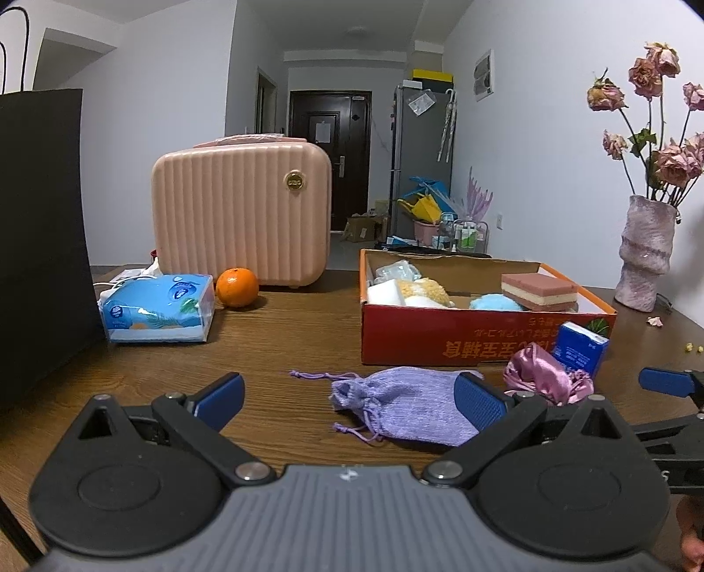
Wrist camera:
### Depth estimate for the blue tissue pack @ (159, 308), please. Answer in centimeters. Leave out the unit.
34.0

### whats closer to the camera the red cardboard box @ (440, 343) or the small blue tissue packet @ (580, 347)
small blue tissue packet

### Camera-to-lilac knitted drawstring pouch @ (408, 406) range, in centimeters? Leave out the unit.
24.0

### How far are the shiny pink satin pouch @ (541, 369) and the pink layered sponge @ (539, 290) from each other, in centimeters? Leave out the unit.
16.8

